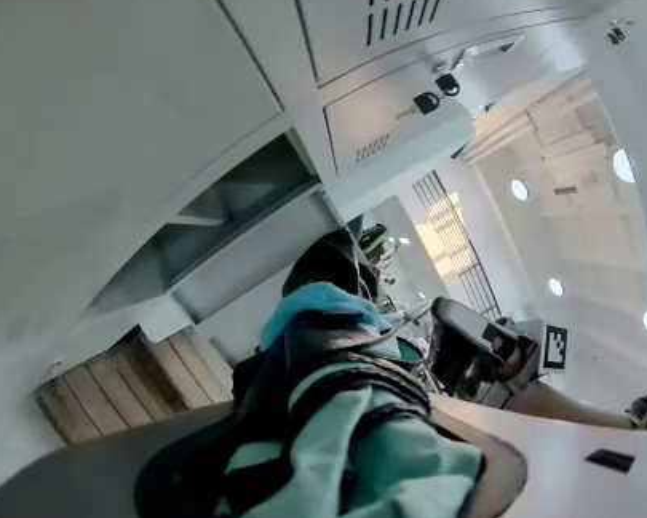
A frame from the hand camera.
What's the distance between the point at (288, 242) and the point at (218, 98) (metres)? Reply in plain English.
The direct distance between the point at (288, 242) and the point at (218, 98) works out to 0.360 m.
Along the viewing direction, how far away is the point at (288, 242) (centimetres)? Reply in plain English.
The point at (288, 242) sits 47.4 cm from the camera.
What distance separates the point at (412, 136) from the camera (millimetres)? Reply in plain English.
Looking through the camera, the point at (412, 136) is about 445 mm away.
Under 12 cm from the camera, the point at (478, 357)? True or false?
false
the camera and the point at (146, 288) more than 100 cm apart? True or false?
false
